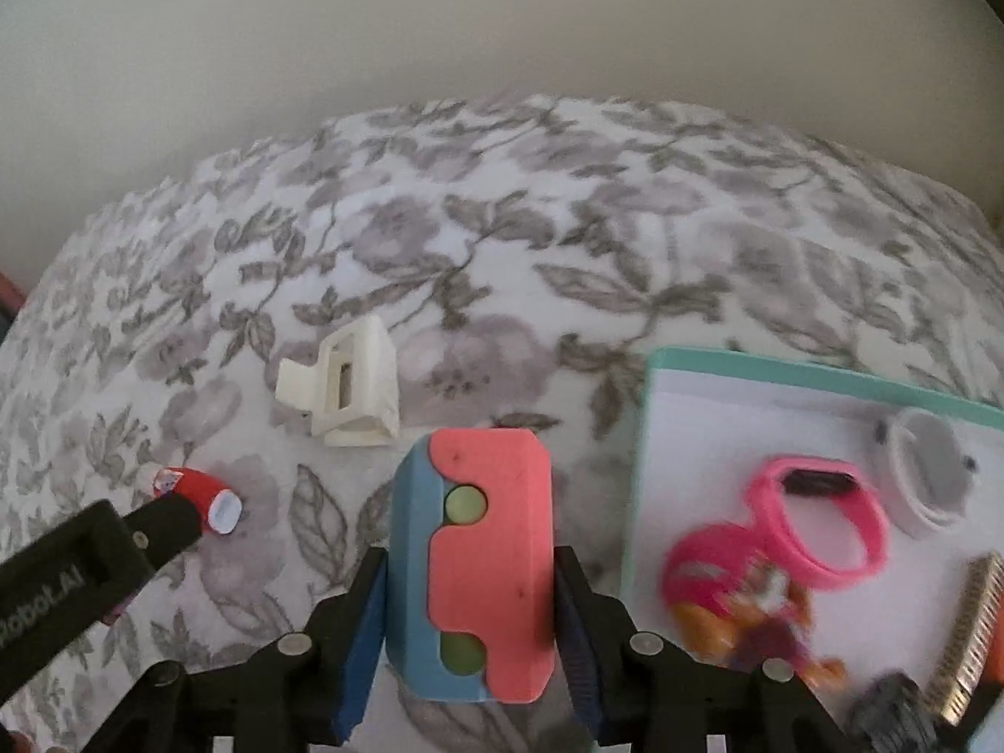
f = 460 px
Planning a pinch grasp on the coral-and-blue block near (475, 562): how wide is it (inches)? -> 1.6in
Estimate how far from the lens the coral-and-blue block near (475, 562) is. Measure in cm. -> 10.3cm
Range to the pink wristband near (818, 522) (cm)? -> 13.8cm
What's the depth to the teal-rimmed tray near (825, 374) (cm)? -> 13.7cm
